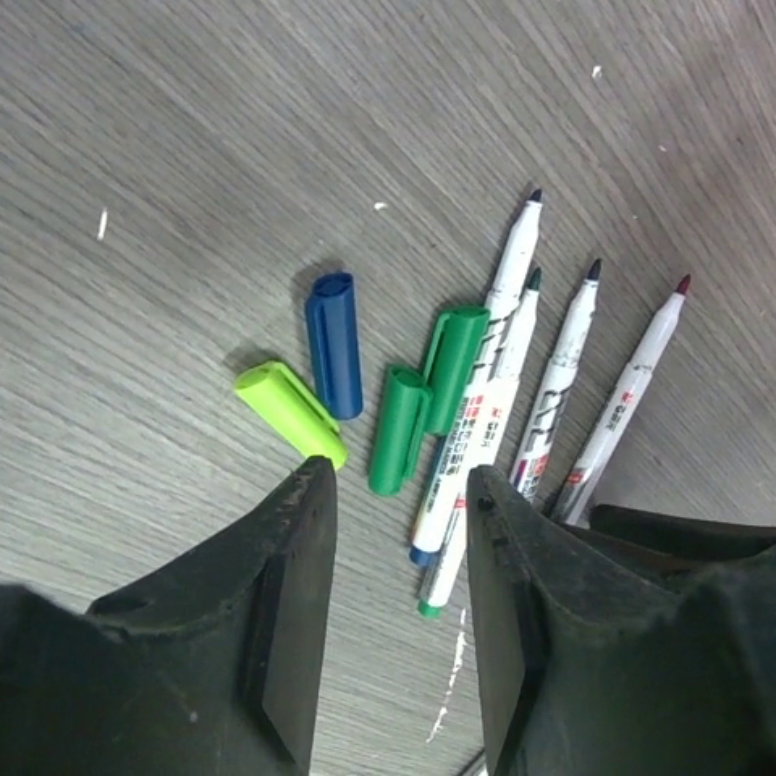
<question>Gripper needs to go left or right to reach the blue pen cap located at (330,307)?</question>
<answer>Left.</answer>
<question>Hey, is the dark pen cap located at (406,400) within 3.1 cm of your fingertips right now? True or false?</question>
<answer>False.</answer>
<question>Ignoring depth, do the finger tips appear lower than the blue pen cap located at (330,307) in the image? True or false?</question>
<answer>True.</answer>
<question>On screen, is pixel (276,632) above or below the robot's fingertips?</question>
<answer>Below.</answer>
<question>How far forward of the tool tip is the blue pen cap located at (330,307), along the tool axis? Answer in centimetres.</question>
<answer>Approximately 5.3 cm.</answer>
